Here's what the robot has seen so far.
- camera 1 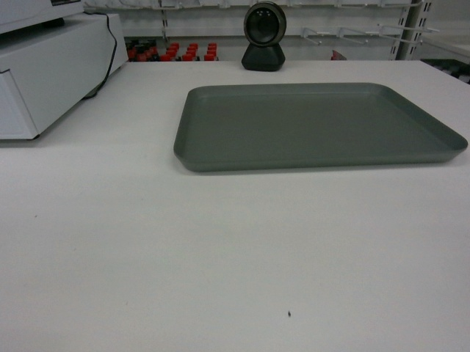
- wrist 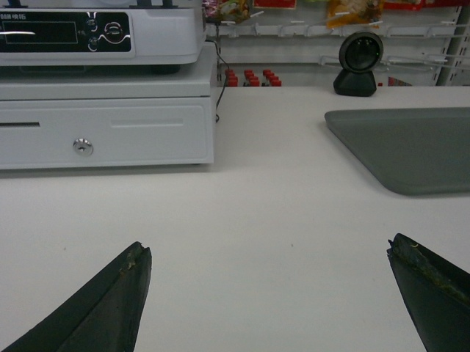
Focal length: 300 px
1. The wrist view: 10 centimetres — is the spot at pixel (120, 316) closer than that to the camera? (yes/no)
Yes
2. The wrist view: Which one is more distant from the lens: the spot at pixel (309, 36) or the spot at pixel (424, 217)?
Of the spot at pixel (309, 36) and the spot at pixel (424, 217), the one with the larger depth is the spot at pixel (309, 36).
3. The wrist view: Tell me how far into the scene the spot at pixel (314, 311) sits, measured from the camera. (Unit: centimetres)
The distance from the camera to the spot at pixel (314, 311) comes out to 19.8 centimetres.
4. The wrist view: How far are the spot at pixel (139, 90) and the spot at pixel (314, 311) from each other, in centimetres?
The distance separating the spot at pixel (139, 90) and the spot at pixel (314, 311) is roughly 26.8 centimetres.
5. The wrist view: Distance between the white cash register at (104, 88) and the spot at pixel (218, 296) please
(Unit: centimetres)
The white cash register at (104, 88) and the spot at pixel (218, 296) are 24.1 centimetres apart.
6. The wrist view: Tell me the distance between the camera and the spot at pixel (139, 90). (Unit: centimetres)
Relative to the camera, the spot at pixel (139, 90) sits at a depth of 31.3 centimetres.
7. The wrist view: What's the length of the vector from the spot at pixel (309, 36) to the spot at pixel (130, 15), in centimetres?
Measured point to point, the spot at pixel (309, 36) and the spot at pixel (130, 15) are 99.6 centimetres apart.
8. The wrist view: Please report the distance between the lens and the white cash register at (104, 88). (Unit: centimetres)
The white cash register at (104, 88) sits 30.8 centimetres from the camera.
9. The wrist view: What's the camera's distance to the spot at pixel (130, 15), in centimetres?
The range from the camera to the spot at pixel (130, 15) is 28.7 centimetres.
